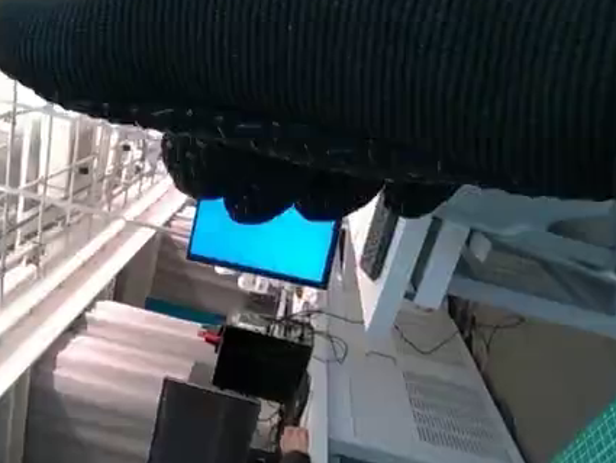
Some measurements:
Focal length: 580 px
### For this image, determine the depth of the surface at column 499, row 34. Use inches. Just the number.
2.6

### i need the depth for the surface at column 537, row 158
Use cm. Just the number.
6.8

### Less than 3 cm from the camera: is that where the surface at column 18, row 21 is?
no

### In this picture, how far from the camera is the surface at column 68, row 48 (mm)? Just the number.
79

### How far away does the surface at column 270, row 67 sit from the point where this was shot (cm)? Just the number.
7.3

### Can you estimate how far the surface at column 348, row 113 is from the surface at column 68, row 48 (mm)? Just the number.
39

